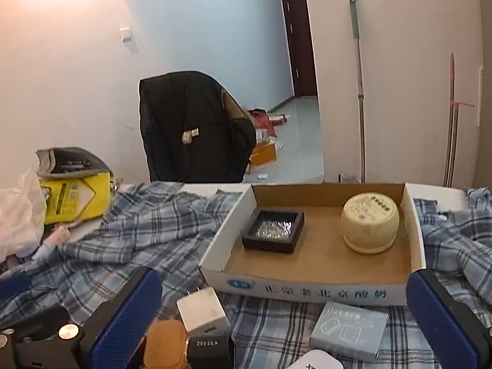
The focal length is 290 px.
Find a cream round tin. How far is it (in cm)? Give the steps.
Location: (371, 222)
Edge pixels: (340, 223), (399, 223)
Apparent size = 399 − 340 = 59 px
True size ≈ 7.2 cm
Distance from the camera = focal length × true size / apparent size = 290 × 7.2 / 59 = 35.4 cm
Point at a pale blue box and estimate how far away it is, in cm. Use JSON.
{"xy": [348, 330], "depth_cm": 23.9}
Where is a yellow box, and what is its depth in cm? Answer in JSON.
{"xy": [77, 197], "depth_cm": 54.9}
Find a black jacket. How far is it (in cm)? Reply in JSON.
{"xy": [192, 126], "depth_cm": 148.8}
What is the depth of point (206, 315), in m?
0.273
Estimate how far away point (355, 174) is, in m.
1.784
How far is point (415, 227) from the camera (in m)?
0.315
